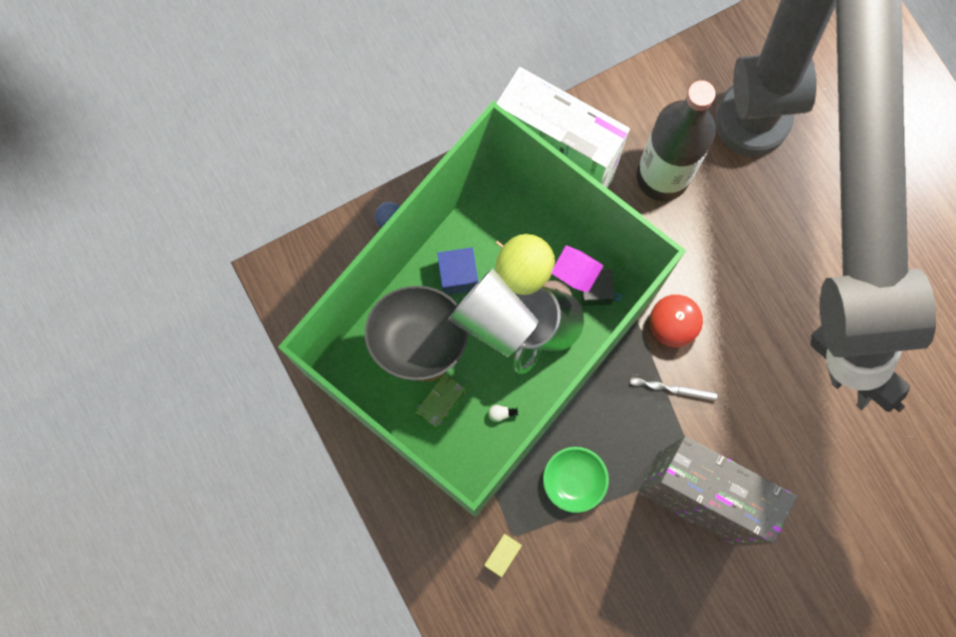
Prompt: Depth of the box located at column 717, row 494 from the viewer?
1. 137 centimetres
2. 1327 centimetres
3. 622 centimetres
4. 292 centimetres
Response: 1

Prompt: Tell me the distance between the cup located at column 495, row 315 and the box located at column 717, row 494.
1. 9 centimetres
2. 22 centimetres
3. 14 centimetres
4. 33 centimetres
Response: 4

Prompt: How far does the camera sit from the cup located at column 495, row 315?
1. 231 centimetres
2. 85 centimetres
3. 140 centimetres
Response: 3

Prompt: Measure the mug located at column 547, row 323 to point column 13, row 435, straight line.
1. 259 centimetres
2. 124 centimetres
Response: 2

Prompt: From the camera's point of view, is the mug located at column 547, row 323 more than 100 centimetres away?
1. No
2. Yes
Response: 2

